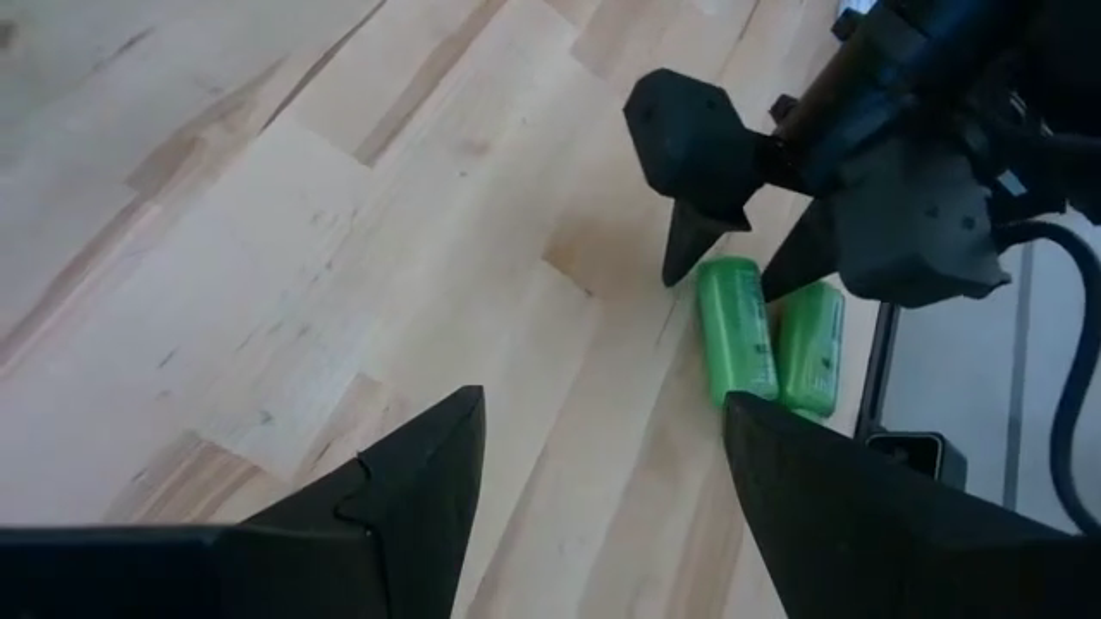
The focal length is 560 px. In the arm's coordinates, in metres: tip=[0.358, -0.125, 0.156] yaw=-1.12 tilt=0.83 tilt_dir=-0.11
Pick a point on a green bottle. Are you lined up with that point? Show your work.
Green bottle: pixel (728, 284)
Spot straight below the gripper: (405, 459)
Offset right in the image ≈ 0.153 m
Offset up in the image ≈ 0.093 m
Image right, in the arm's axes = (cos(yaw), sin(yaw)) = (cos(-1.12), sin(-1.12)) = (0.436, -0.900)
Image up, in the arm's axes = (-sin(yaw), cos(yaw)) = (0.900, 0.436)
Move = offset right × image right + offset up × image up = 0.153 × (0.436, -0.900) + 0.093 × (0.900, 0.436) = (0.150, -0.097) m
Goal = tip + move = (0.358, -0.125) + (0.150, -0.097) = (0.508, -0.222) m
Distance to move = √(0.150² + (-0.097)²) = 0.179 m
Lined up (within 0.02 m)? 0.179 ≥ 0.02, so no
